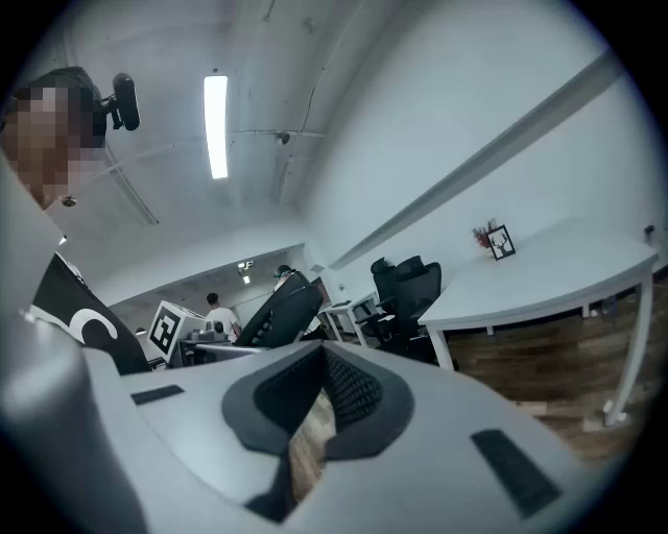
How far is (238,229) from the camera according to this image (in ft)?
8.514

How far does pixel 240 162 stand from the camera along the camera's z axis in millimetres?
1871

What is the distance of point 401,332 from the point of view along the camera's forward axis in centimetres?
132.2

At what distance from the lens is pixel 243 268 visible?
4.588 metres

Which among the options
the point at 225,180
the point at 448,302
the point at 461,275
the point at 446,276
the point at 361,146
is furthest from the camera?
the point at 225,180

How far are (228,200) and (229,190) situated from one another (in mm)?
347

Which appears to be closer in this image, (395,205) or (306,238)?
(395,205)

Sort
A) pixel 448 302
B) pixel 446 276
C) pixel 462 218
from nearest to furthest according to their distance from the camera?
pixel 448 302
pixel 462 218
pixel 446 276

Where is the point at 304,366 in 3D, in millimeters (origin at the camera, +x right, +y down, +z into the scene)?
(-17, 60, 83)

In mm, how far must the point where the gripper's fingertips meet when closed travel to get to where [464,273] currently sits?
1283

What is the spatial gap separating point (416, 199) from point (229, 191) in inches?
109.22

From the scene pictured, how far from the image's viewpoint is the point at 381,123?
4.096ft

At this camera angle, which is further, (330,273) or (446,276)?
(330,273)

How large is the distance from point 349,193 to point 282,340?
6.840 feet

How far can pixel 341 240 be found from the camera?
7.908 feet

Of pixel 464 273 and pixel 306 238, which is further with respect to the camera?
pixel 306 238

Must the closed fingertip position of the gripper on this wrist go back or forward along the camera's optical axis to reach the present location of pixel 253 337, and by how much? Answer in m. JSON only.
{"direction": "forward", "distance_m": 0.070}

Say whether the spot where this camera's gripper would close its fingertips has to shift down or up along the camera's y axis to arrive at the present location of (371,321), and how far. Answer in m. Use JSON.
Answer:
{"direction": "down", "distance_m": 0.440}

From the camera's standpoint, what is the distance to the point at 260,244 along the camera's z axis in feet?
8.875

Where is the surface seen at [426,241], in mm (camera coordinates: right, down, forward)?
(965, -250, 1474)

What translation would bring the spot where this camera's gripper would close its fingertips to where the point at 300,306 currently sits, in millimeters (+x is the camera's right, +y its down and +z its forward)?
(-32, -4, 81)

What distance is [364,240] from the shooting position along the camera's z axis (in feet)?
6.762

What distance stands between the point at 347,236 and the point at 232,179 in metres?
2.048

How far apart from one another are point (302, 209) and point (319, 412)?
3.338 metres

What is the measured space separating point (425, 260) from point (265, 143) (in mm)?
2543

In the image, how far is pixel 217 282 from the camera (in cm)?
406.3

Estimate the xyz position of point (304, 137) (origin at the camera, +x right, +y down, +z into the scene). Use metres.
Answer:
(-0.393, -1.802, 1.833)
